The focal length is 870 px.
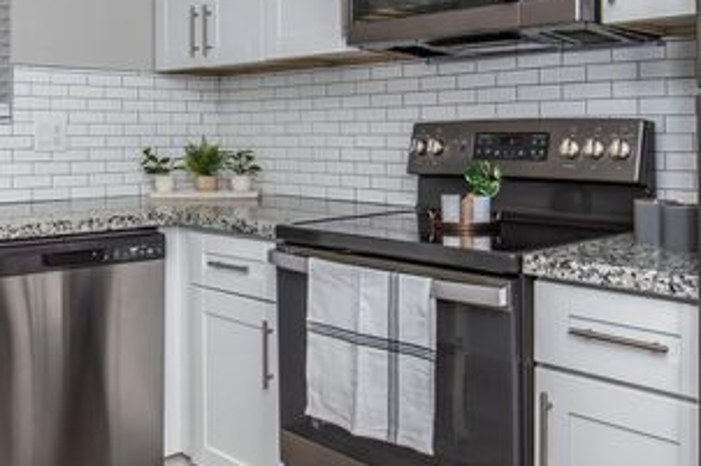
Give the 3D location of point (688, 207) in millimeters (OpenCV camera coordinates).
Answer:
(715, -57, 1845)

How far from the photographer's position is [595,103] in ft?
7.68

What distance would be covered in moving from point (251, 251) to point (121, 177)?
1094mm

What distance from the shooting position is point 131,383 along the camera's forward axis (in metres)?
2.79

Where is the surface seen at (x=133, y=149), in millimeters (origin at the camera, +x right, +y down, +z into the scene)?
(-865, -339, 3467)

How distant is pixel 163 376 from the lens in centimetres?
289

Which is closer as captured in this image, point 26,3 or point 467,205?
point 467,205

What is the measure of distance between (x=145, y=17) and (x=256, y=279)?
1.43 metres

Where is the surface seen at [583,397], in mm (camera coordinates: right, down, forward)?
(462, 322, 1758)

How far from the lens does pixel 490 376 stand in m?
1.84

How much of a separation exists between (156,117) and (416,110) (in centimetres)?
122

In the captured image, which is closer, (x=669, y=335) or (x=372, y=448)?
(x=669, y=335)

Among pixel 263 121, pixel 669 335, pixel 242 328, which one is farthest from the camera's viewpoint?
pixel 263 121

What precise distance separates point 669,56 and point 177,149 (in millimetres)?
2075

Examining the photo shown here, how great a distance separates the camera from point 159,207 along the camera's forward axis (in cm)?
303

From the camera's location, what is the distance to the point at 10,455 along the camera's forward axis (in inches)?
100

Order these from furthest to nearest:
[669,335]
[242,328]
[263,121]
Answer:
[263,121]
[242,328]
[669,335]

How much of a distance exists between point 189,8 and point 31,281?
1.28 metres

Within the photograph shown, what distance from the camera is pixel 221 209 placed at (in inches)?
117

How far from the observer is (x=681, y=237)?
185 centimetres

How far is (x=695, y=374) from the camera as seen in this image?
5.19ft

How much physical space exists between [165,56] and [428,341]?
1.98 m
